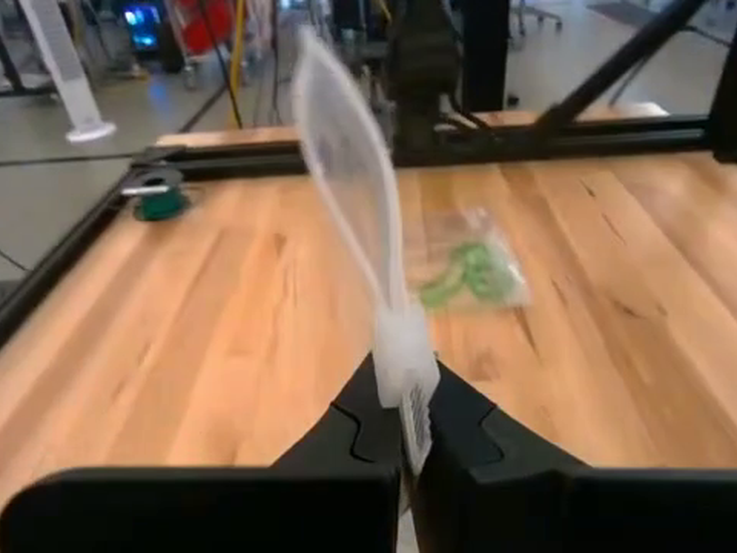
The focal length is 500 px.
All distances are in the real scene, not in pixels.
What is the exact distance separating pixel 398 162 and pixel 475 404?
0.567 metres

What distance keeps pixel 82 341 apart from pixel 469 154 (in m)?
0.463

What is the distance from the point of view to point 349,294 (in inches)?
16.88

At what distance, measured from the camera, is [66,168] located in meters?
2.630

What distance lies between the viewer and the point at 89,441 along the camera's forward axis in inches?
12.67

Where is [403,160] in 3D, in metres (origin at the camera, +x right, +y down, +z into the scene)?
(0.042, -0.143, 0.617)

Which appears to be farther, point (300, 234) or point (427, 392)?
point (300, 234)

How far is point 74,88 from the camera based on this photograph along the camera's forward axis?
286.2 centimetres

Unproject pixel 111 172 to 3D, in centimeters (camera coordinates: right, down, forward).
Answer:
(-132.4, -53.4, 252.4)

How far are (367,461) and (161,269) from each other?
1.550 ft

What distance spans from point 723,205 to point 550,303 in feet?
0.820

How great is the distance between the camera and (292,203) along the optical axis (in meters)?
0.573

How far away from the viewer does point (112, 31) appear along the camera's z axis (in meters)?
3.662

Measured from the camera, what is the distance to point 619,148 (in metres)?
0.602

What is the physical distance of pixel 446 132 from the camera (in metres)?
0.640

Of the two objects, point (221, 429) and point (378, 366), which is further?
point (221, 429)

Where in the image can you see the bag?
[346, 154]

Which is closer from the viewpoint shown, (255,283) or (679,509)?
(679,509)
